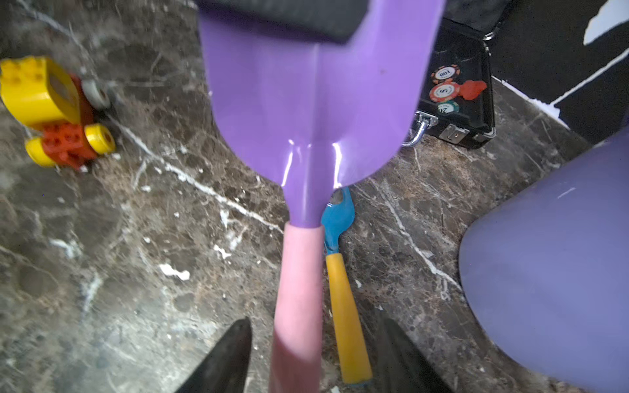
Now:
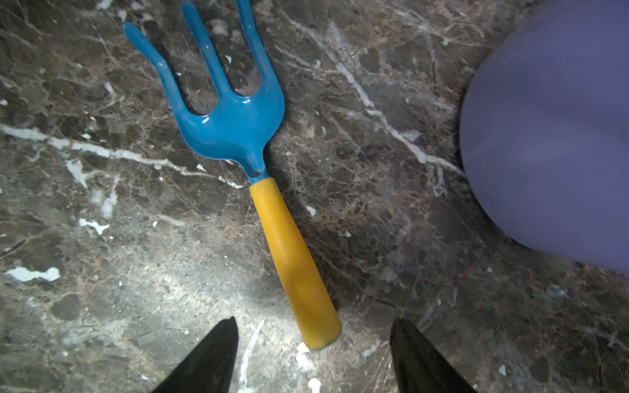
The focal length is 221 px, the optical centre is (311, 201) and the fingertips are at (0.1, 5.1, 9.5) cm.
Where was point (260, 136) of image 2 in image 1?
[337, 228]
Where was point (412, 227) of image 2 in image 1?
[425, 316]
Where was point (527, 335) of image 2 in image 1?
out of view
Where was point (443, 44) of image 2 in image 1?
[448, 207]
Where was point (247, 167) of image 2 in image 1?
[327, 243]
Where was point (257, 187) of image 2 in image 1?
[333, 257]
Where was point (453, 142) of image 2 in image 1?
[454, 266]
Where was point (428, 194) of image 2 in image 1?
[437, 295]
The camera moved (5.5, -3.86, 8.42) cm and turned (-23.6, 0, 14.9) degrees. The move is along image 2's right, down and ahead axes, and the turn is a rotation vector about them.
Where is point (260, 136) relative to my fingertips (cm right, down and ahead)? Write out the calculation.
In image 1: (337, 228)
Lens distortion: small
Without the rotation = (337, 228) rotated by (23.6, 0, -14.9) degrees = (332, 128)
Parallax in x = 332 - 260 = 72 px
Pixels from centre = 332 - 311 = 21 px
Depth = (focal length × move right - pixels from centre × move ahead) / parallax = (221 × 5.5 - 21 × 8.42) / 72 = (1215.5 - 176.82) / 72 = 1038.68 / 72 = 14.4 cm
Right of the camera ≈ -3.3 cm
Down from the camera ≈ -4.0 cm
From the fingertips = (right, down, depth) - fingertips = (-3.3, -4.0, 14.4) - (0.1, 5.1, 9.5) = (-3.4, -9.1, 4.9) cm
Between the fingers? no
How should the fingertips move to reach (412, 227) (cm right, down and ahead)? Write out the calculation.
In image 1: (425, 316)
Lens distortion: small, but non-square pixels can throw off triangulation
Depth ≈ 16.0 cm
Right of the camera ≈ 7.4 cm
Down from the camera ≈ 1.7 cm
From the fingertips = (right, down, depth) - fingertips = (7.4, 1.7, 16.0) - (0.1, 5.1, 9.5) = (7.3, -3.4, 6.5) cm
Between the fingers? no
